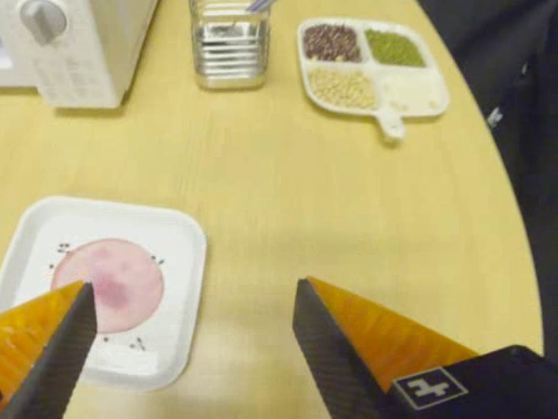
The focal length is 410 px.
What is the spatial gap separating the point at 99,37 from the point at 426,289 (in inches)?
13.31

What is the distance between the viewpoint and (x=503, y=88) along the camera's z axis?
0.861 m

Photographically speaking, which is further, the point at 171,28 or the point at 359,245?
the point at 171,28

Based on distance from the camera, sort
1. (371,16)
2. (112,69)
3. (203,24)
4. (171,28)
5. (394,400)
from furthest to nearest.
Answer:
(371,16) → (171,28) → (203,24) → (112,69) → (394,400)

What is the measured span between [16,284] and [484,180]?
0.416m

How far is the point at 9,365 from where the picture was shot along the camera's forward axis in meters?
0.084

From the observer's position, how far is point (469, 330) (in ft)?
0.939

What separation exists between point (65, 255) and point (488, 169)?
38.8 cm

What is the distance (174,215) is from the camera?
292 mm

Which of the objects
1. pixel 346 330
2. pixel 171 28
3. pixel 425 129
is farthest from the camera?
pixel 171 28

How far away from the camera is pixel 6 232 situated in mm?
271

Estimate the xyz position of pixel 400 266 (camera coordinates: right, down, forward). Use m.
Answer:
(0.097, 0.053, 0.308)

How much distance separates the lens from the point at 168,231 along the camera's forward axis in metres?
0.295

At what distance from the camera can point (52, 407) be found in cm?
8.8

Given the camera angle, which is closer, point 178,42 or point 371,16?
point 178,42

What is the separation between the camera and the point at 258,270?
292mm

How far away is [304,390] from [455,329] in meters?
0.127

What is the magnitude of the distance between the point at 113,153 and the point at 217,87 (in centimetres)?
13.1

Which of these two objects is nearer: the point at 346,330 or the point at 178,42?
the point at 346,330

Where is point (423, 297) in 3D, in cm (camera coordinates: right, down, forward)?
(11.5, 8.1, 29.7)

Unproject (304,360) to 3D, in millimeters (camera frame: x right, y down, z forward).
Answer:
(23, 119, 263)

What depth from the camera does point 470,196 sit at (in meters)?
0.349
